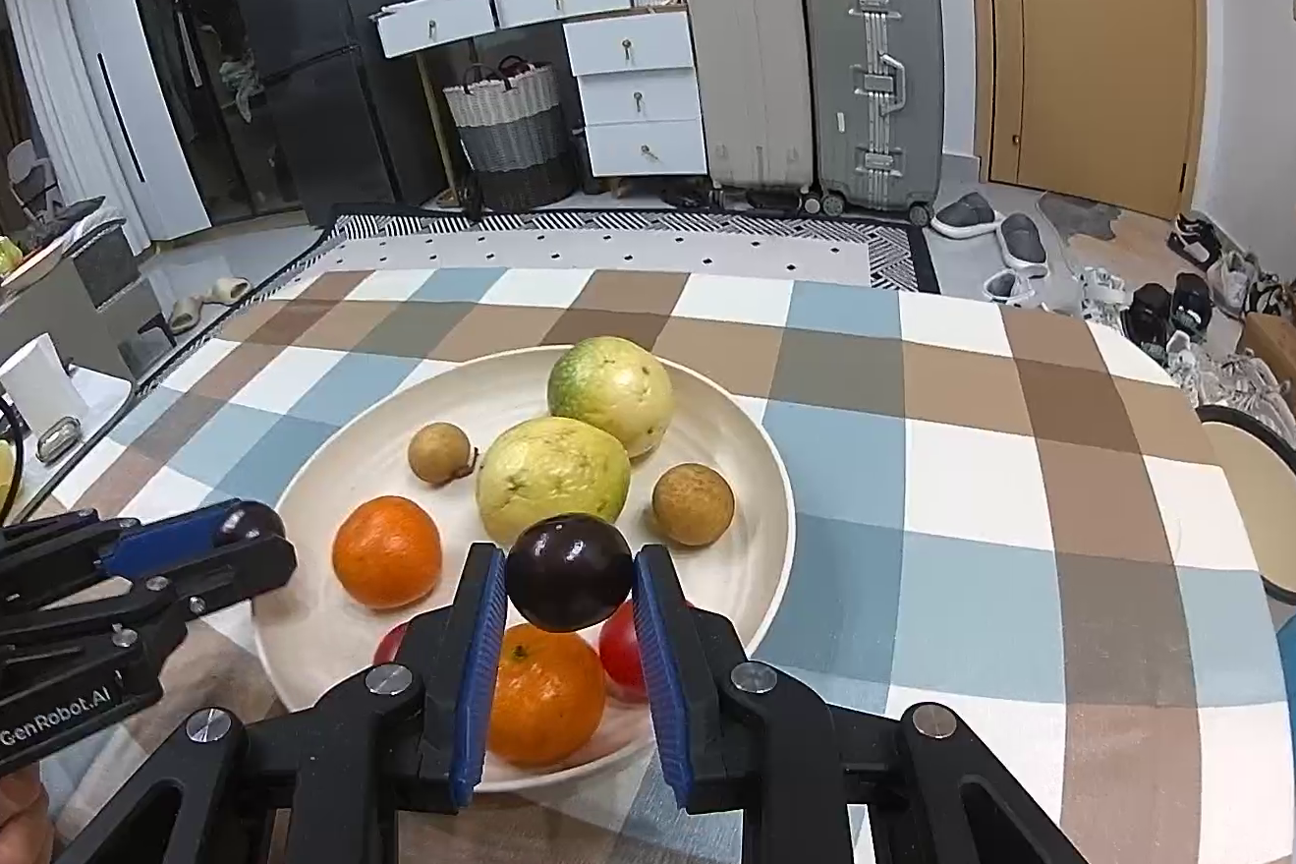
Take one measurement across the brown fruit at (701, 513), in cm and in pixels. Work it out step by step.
True span ≈ 3.0 cm
Edges: (663, 475), (722, 534)
Apparent span = √((722 - 663)² + (534 - 475)²) = 83 px
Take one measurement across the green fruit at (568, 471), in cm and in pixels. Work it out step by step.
True span ≈ 5.3 cm
Edges: (476, 492), (627, 458)
Apparent span = √((627 - 476)² + (492 - 458)²) = 155 px
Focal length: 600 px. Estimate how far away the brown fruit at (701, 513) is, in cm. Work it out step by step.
Distance = focal length · true span / apparent span = 600 · 3.0 / 83 = 21.7 cm
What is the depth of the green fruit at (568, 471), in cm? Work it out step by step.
Distance = focal length · true span / apparent span = 600 · 5.3 / 155 = 20.5 cm
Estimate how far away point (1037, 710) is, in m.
0.133
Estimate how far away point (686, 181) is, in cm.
175.2
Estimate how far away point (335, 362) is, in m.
0.383
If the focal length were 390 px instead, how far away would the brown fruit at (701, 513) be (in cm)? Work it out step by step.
Distance = focal length · true span / apparent span = 390 · 3.0 / 83 = 14.1 cm
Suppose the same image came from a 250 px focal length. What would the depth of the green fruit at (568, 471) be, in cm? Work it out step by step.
Distance = focal length · true span / apparent span = 250 · 5.3 / 155 = 8.5 cm
